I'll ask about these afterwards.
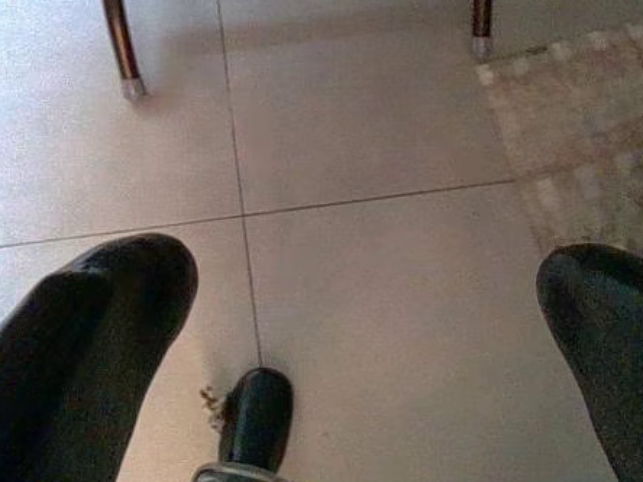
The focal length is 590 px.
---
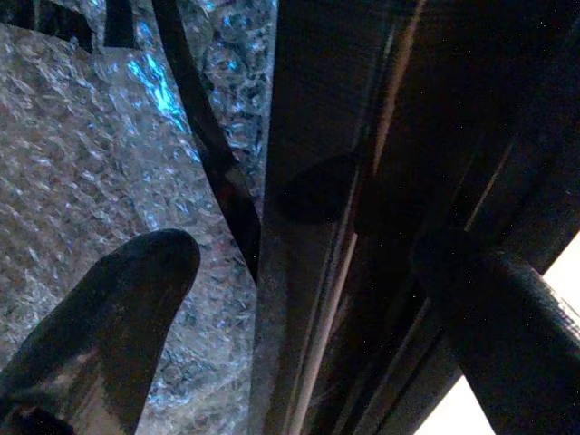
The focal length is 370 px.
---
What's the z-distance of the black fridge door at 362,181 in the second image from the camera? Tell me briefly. 8.1 centimeters from the camera.
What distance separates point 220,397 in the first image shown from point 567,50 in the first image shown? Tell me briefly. About 59.5 centimeters.
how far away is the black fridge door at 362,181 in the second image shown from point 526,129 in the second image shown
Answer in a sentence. The distance is about 4.0 centimeters.
